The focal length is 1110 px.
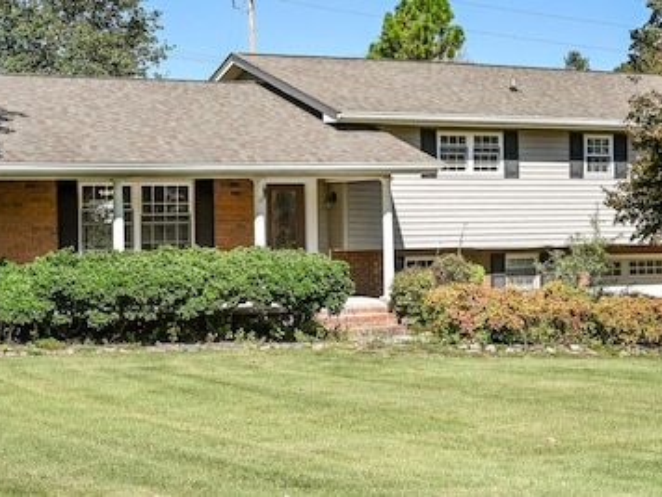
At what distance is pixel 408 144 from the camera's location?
20602 mm

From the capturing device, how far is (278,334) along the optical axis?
52.7 feet

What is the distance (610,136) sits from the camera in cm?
2251

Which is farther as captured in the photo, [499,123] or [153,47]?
[153,47]

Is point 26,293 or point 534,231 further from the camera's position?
point 534,231

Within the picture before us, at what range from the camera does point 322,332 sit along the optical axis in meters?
16.5

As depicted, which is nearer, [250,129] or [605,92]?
[250,129]

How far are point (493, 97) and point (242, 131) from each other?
5.57m

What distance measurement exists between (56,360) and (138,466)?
251 inches

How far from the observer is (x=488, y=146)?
70.1ft

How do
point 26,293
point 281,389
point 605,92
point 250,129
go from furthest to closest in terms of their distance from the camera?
point 605,92 → point 250,129 → point 26,293 → point 281,389

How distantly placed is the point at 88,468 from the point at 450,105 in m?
14.8

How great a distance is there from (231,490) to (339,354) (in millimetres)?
7823

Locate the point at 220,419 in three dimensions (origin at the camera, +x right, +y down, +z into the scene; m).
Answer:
(-0.95, 1.47, 9.53)

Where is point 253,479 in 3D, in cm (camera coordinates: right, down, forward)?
(-50, 150, 721)

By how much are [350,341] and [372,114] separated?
18.0ft

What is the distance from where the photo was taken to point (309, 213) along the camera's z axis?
19871mm

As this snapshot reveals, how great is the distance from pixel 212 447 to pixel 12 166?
8912 mm

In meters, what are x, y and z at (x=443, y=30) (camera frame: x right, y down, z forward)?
(3.45, -6.67, 34.15)

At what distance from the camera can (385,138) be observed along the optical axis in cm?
2003

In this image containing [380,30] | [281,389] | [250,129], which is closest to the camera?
[281,389]

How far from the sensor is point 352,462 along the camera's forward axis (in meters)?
7.76

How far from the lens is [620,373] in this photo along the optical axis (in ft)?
42.8
